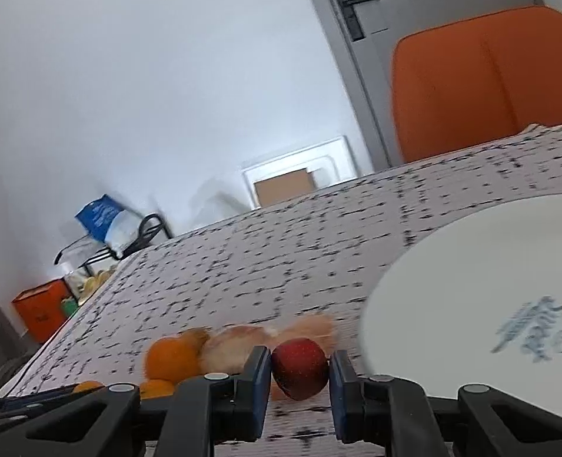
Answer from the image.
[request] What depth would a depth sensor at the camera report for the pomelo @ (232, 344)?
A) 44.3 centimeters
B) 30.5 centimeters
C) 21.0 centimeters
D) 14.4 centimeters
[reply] B
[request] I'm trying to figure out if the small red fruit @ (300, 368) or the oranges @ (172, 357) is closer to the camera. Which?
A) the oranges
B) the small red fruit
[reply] B
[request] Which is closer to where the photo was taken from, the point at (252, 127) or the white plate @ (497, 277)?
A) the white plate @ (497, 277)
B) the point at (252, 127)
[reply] A
